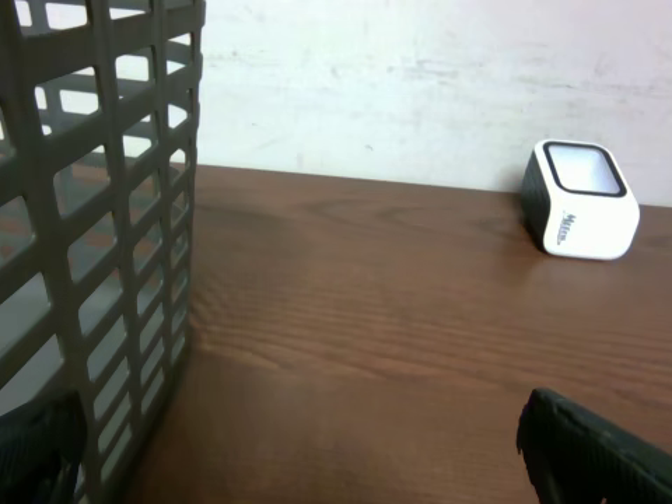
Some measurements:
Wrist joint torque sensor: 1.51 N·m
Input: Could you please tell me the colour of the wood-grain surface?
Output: Dark brown
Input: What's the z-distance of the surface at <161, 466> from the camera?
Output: approx. 243 millimeters
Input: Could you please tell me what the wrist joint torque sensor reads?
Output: The wrist joint torque sensor reads 1.51 N·m.
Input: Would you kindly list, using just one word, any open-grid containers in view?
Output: Basket
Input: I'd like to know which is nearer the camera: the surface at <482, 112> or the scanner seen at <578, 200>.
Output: the scanner seen at <578, 200>
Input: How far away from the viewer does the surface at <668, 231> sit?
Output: approx. 559 millimeters
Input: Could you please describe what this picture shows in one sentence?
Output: A dark basket with a grid of holes stands at the left of a brown wood-grain surface, with a small white and black box-shaped device near a pale wall at the back and dark gripper fingers at the bottom edges.
